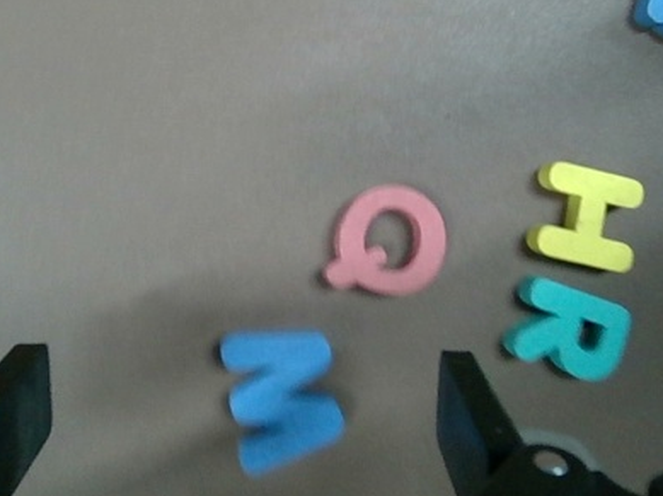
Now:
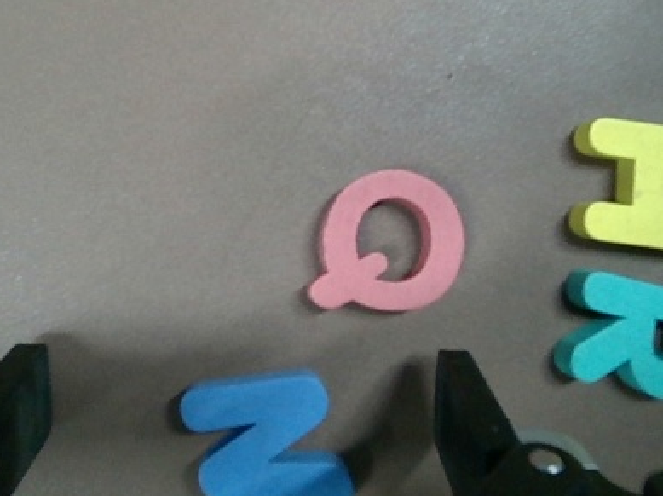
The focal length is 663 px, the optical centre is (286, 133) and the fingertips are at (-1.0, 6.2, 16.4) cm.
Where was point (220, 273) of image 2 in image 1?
[255, 250]
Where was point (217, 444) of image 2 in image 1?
[245, 381]
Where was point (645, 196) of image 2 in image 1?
[585, 225]
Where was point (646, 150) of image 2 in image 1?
[591, 190]
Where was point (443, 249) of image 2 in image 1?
[430, 251]
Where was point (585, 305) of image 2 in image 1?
[531, 303]
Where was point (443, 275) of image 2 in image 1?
[428, 270]
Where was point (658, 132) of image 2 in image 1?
[602, 177]
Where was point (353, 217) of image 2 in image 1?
[364, 220]
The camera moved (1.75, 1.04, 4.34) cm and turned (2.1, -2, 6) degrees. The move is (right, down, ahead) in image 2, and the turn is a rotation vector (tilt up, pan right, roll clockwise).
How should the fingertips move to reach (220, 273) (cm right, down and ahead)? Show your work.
Match in image 1: (255, 250)
Lens distortion: small
With the camera's turn undone = (255, 250) rotated by (-2.1, 2, -6) degrees = (292, 277)
Disparity in x = 292 - 220 = 72 px
Pixels from centre = 292 - 286 = 6 px
Depth = (focal length * move right - pixels from centre * move ahead) / disparity = (663 * 1.75 - 6 * 4.34) / 72 = (1160.25 - 26.04) / 72 = 1134.21 / 72 = 15.8 cm
Right of the camera = (x - centre x) * depth / focal length = (220 - 286) * 15.8 / 663 = -1.6 cm
Down from the camera = (y - centre y) * depth / focal length = (273 - 133) * 15.8 / 663 = 3.3 cm
From the fingertips = (right, down, depth) - fingertips = (-1.6, 3.3, 15.8) - (-1.0, 6.2, 16.4) = (-0.6, -2.9, -0.6) cm
Would closing now pinch that exact spot? no
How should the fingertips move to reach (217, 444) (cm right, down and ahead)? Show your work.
Match in image 1: (245, 381)
Lens distortion: small
With the camera's turn undone = (245, 381) rotated by (-2.1, 2, -6) degrees = (295, 411)
Disparity in x = 295 - 217 = 78 px
Pixels from centre = 295 - 286 = 9 px
Depth = (focal length * move right - pixels from centre * move ahead) / disparity = (663 * 1.75 - 9 * 4.34) / 78 = (1160.25 - 39.06) / 78 = 1121.19 / 78 = 14.4 cm
Right of the camera = (x - centre x) * depth / focal length = (217 - 286) * 14.4 / 663 = -1.5 cm
Down from the camera = (y - centre y) * depth / focal length = (444 - 133) * 14.4 / 663 = 6.8 cm
From the fingertips = (right, down, depth) - fingertips = (-1.5, 6.8, 14.4) - (-1.0, 6.2, 16.4) = (-0.5, 0.6, -2.0) cm
Would closing now pinch that exact spot? yes
